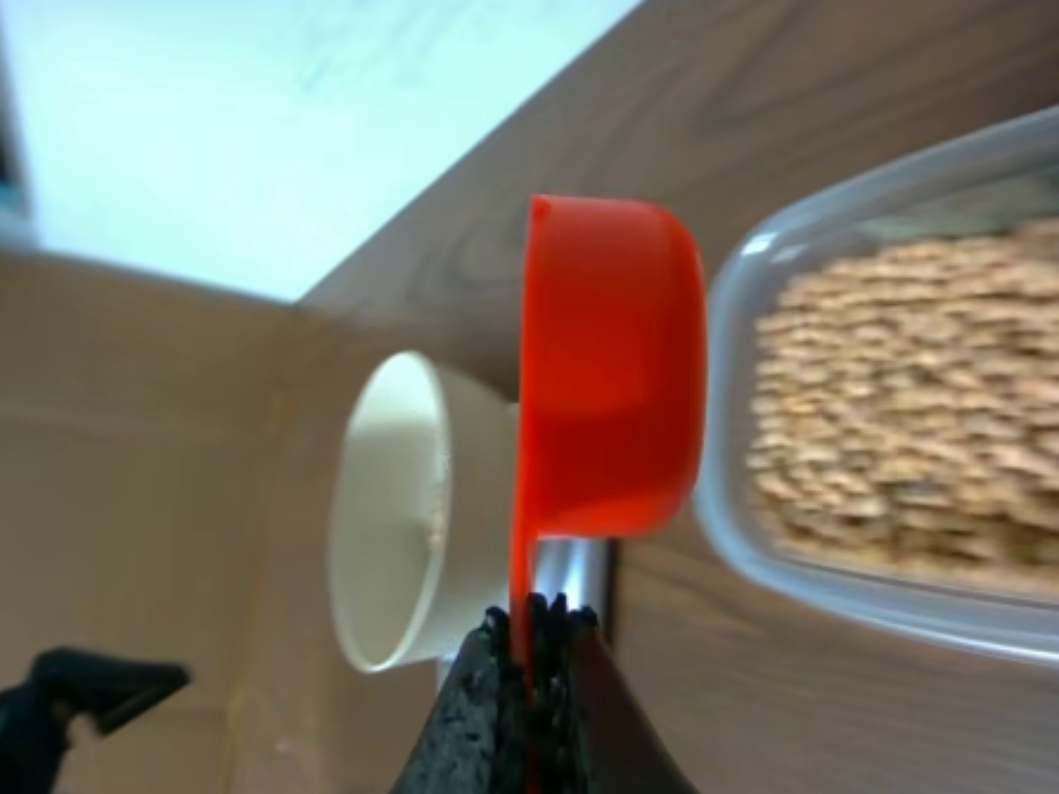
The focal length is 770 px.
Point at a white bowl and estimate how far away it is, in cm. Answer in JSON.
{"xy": [420, 515], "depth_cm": 49.2}
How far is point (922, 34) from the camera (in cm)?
28.6
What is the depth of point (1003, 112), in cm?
25.4
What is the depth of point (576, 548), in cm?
38.9
